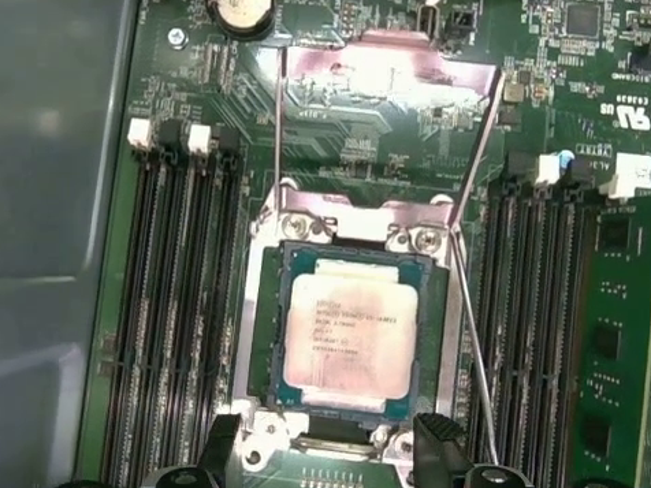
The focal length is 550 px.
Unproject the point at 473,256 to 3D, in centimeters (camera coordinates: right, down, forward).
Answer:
(5.2, 0.4, 19.3)

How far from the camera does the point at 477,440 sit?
19.1cm

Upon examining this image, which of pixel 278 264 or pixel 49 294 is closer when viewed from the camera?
pixel 49 294

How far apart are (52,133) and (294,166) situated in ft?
0.26

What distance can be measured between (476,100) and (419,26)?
0.03 m

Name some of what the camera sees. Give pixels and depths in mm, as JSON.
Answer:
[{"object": "cpu", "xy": [348, 336], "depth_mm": 184}]

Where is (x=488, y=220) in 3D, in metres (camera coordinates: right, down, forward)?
(0.057, -0.008, 0.193)

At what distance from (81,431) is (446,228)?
14.6 cm

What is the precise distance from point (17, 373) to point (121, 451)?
0.05 meters

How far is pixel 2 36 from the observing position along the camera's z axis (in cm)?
12.2

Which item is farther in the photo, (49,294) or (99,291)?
(99,291)

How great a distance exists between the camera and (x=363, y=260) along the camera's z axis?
188mm

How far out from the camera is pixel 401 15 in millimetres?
197

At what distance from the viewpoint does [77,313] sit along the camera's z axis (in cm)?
18.0

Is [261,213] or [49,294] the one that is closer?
[49,294]

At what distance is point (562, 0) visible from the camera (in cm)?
19.8

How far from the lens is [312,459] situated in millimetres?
190

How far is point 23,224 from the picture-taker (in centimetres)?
14.2
